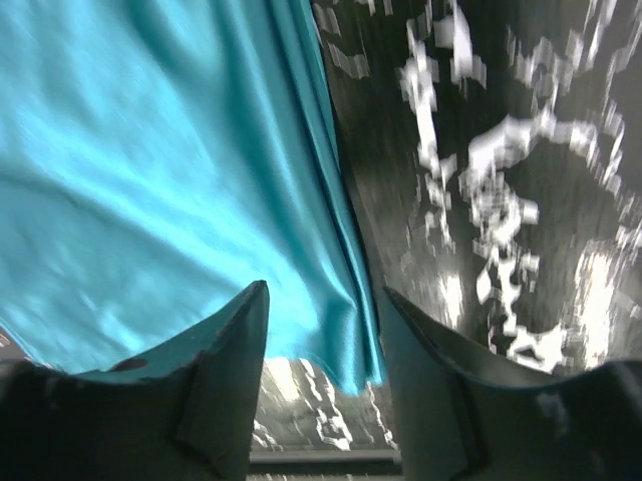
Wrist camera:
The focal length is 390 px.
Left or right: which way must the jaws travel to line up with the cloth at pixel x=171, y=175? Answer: Left.
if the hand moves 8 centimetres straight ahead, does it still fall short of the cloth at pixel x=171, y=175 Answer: No.
